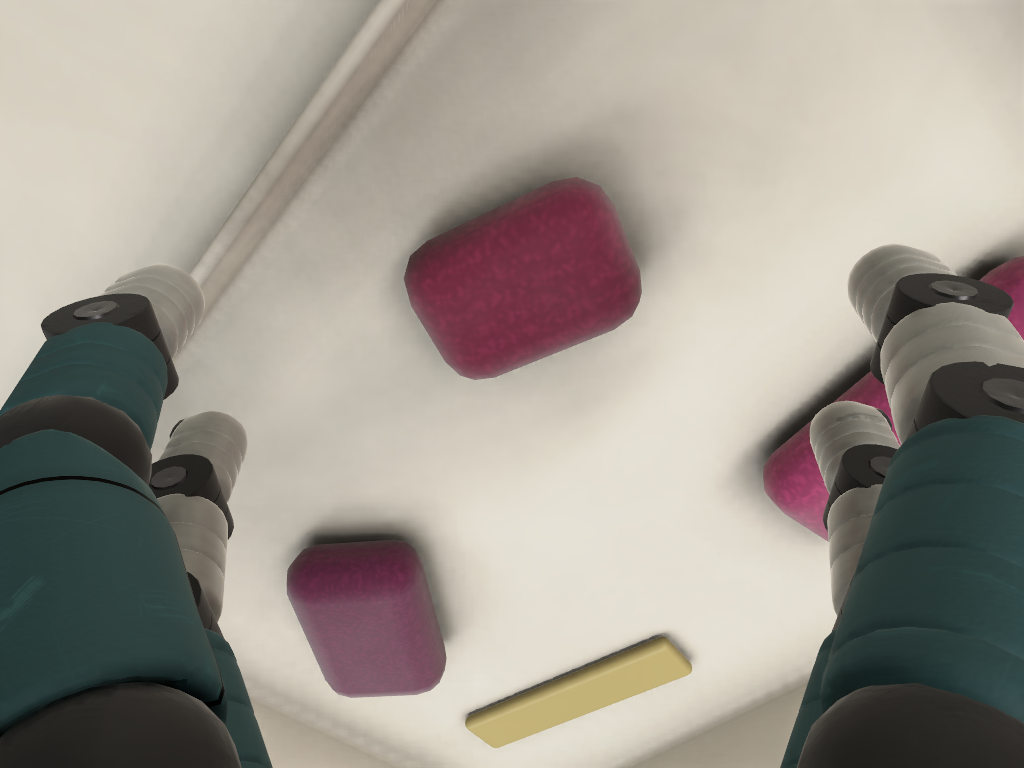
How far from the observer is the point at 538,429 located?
24.4 cm

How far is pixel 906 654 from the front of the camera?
0.046 metres

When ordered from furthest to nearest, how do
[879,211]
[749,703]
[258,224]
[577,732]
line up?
[577,732] → [749,703] → [879,211] → [258,224]

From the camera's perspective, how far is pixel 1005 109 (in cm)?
18.0

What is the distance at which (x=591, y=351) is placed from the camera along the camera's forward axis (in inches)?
8.85

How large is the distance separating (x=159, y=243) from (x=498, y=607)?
0.702ft

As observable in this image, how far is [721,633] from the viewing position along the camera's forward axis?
1.009 ft

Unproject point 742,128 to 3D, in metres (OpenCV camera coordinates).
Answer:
(0.069, -0.076, 0.184)

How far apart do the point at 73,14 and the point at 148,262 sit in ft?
0.243

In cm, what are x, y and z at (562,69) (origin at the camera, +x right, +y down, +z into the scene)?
(1.4, -9.0, 17.7)

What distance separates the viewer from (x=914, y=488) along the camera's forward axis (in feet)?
0.209

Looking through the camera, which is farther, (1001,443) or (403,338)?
(403,338)

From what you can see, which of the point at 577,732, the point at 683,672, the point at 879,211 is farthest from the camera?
the point at 577,732

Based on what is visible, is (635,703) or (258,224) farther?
(635,703)

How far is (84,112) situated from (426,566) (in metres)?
0.215

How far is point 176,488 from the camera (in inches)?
4.73

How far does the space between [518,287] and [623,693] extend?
244mm

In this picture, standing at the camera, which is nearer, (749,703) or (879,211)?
(879,211)

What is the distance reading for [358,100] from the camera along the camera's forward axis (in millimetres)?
166

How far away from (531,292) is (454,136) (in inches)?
2.12

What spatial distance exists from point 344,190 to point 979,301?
0.552 feet

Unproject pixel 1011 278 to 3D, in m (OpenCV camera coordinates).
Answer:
(0.153, -0.032, 0.189)

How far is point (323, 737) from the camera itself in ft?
1.159
